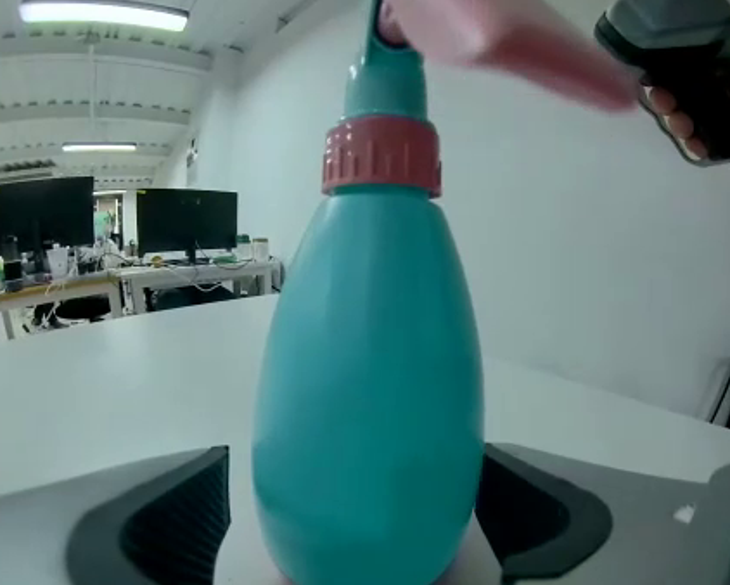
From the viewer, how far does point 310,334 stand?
0.073 meters

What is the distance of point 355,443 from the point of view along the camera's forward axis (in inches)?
2.59

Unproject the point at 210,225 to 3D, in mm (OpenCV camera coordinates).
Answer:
(-915, -414, 1414)

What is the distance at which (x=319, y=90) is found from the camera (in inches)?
53.48

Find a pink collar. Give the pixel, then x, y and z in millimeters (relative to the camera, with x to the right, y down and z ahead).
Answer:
(381, 158), at (5, -43, 80)

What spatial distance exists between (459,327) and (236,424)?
0.167 meters

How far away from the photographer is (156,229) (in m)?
1.192

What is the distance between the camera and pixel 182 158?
3.428 meters

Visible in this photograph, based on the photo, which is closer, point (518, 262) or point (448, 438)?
point (448, 438)

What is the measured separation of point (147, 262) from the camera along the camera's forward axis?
120.7 centimetres

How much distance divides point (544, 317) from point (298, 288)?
3.130 ft

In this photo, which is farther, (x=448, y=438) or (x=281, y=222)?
(x=281, y=222)

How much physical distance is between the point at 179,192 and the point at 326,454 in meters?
1.682

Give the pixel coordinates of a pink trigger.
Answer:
(502, 33)

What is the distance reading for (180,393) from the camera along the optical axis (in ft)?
0.603

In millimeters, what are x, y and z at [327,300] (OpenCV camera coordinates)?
(-11, 2, 74)

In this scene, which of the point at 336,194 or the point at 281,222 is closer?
the point at 336,194

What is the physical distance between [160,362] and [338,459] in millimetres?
273

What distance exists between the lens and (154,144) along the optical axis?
12.318 feet
